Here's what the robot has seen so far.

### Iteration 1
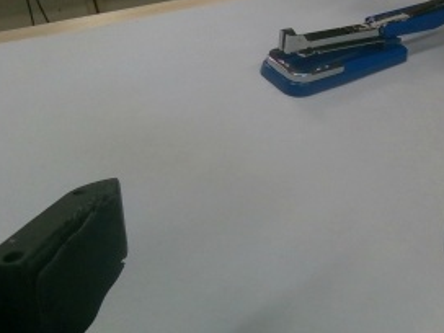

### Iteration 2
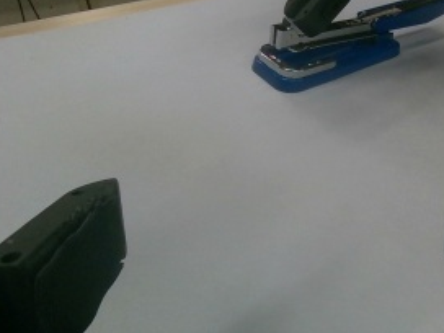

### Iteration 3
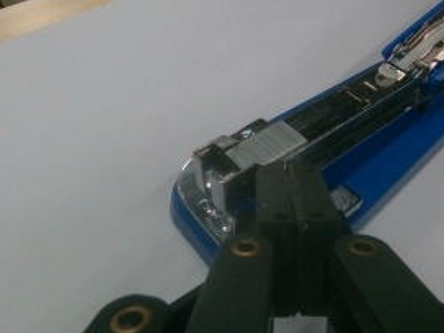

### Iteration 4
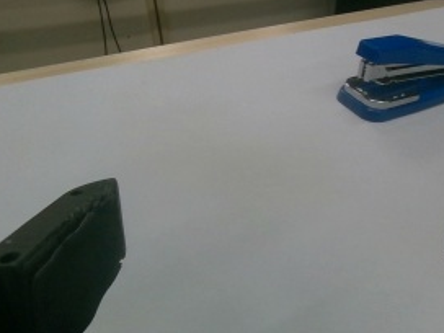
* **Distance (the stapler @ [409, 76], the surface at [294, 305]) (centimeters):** 23.1
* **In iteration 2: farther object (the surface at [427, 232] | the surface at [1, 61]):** surface at [1, 61]
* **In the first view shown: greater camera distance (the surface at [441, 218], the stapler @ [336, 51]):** stapler @ [336, 51]
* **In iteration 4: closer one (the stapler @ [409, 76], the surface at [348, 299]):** surface at [348, 299]
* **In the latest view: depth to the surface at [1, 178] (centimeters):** 25.9
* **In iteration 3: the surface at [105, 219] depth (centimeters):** 13.8
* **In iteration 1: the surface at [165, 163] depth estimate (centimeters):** 22.3
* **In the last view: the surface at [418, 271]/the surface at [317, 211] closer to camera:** surface at [418, 271]
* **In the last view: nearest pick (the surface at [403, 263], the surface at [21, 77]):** surface at [403, 263]
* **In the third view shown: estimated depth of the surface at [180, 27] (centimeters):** 22.4
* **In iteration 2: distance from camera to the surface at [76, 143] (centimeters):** 23.7
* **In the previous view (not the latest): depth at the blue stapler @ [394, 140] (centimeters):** 13.4
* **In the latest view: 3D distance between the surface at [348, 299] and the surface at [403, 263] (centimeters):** 4.0
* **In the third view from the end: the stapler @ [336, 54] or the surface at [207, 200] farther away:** stapler @ [336, 54]
